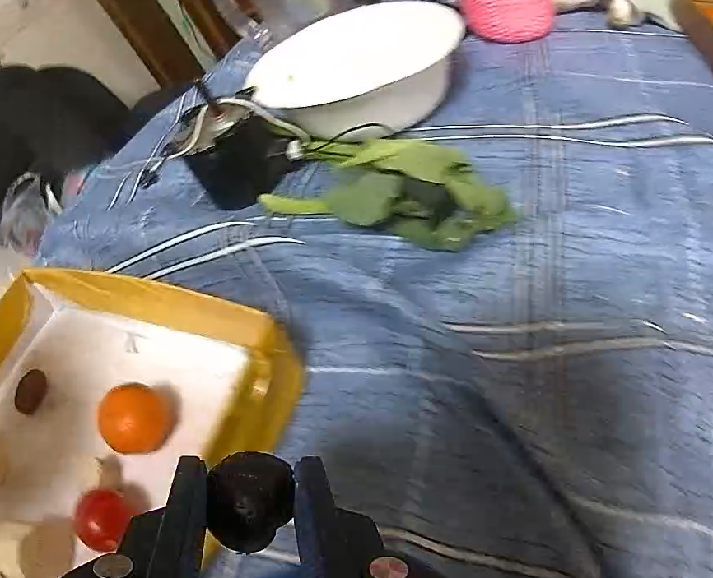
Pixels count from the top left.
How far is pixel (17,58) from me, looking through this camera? 102.2 centimeters
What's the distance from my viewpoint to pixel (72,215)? 37.4 centimeters
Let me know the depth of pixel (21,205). 82.4 centimeters
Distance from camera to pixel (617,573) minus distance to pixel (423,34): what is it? -19.9 centimeters
